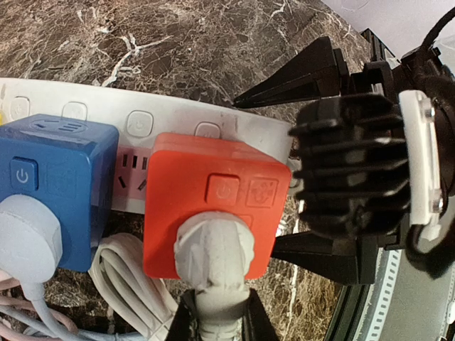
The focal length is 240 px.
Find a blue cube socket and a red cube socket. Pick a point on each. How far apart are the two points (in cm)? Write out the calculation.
Blue cube socket: pixel (53, 185), depth: about 7.9 cm
Red cube socket: pixel (213, 199), depth: about 9.4 cm
Gap in the image plane: about 6.2 cm
Depth gap = 9.4 - 7.9 = 1.5 cm
Distance = sqrt(gap in the image plane^2 + depth gap^2) = sqrt(6.2^2 + 1.5^2) = 6.4 cm
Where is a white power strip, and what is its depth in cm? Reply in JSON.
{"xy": [178, 124], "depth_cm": 14.1}
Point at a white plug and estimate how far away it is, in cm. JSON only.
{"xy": [213, 245], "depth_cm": 8.2}
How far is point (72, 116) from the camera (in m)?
0.124
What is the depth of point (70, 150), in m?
0.077
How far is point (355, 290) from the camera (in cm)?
24.8
